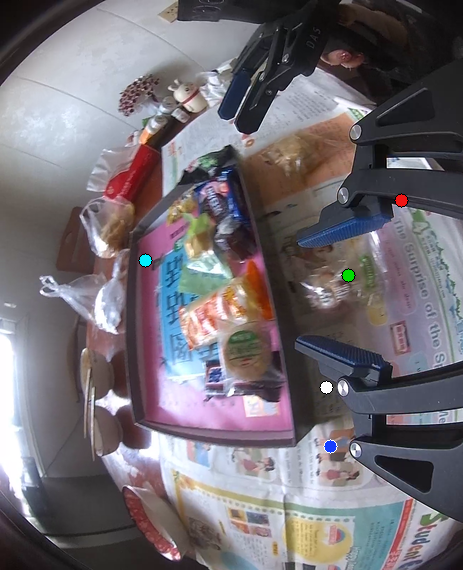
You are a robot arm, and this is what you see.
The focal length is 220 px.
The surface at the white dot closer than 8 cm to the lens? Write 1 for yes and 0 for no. 0
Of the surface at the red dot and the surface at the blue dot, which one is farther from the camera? surface at the blue dot
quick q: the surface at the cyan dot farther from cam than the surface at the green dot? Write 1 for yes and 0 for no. 1
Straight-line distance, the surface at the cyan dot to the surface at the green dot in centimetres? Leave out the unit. 30.0
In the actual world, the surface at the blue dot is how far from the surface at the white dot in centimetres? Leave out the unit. 5.2
